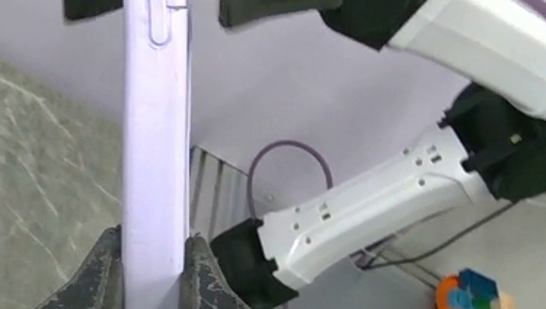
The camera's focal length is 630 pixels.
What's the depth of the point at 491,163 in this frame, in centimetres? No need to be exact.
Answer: 52 cm
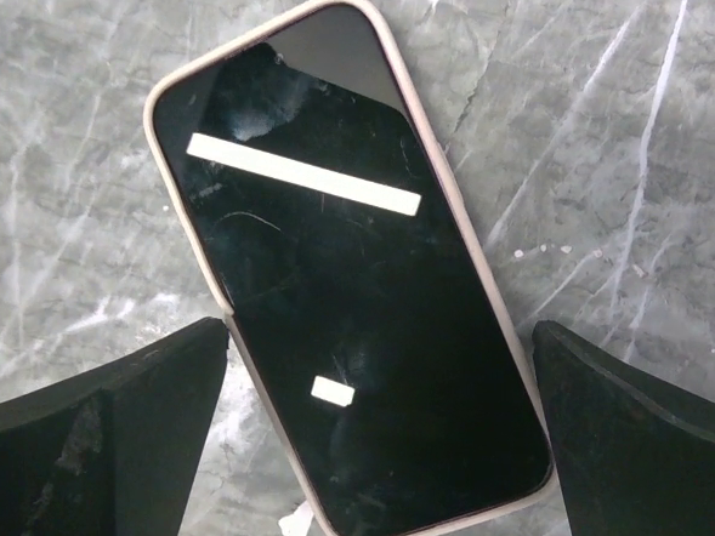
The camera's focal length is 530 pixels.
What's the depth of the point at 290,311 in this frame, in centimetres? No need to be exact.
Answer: 16 cm
